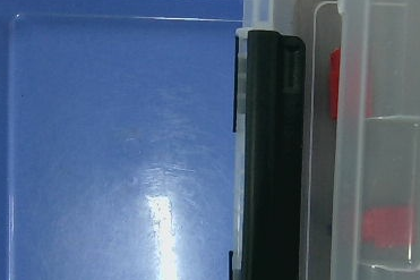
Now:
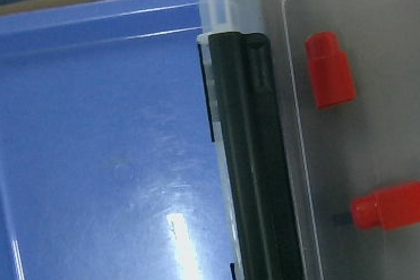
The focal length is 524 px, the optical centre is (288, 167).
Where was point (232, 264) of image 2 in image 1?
[231, 252]
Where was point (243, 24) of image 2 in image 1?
[280, 25]
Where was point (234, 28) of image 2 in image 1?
[275, 28]
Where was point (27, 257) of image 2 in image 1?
[23, 212]
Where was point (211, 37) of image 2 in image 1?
[250, 33]
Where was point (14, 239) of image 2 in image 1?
[12, 192]
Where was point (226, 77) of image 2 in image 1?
[259, 73]
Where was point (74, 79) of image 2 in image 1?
[100, 48]
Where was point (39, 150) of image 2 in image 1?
[53, 110]
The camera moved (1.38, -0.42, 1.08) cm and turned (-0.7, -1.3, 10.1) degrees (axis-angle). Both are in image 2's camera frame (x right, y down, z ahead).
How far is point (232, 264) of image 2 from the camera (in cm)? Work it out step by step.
Same point in image 1: (231, 252)
Lens distortion: small
Without the rotation = (231, 252) rotated by (0.7, 1.3, -10.1) degrees = (258, 253)
Disparity in x = 258 − 232 = 26 px
Pixels from centre = 258 − 288 = -30 px
Depth = (focal length × move right − pixels from centre × move ahead) ÷ disparity = (524 × 1.38 − (-30) × 1.08) ÷ 26 = (723.12 − (-32.4)) ÷ 26 = 755.52 ÷ 26 = 29.1 cm
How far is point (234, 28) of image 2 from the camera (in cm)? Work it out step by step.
Same point in image 1: (275, 28)
Lens distortion: small
Without the rotation = (275, 28) rotated by (0.7, 1.3, -10.1) degrees = (262, 25)
Disparity in x = 262 − 234 = 28 px
Pixels from centre = 262 − 288 = -26 px
Depth = (focal length × move right − pixels from centre × move ahead) ÷ disparity = (524 × 1.38 − (-26) × 1.08) ÷ 28 = (723.12 − (-28.08)) ÷ 28 = 751.2 ÷ 28 = 26.8 cm
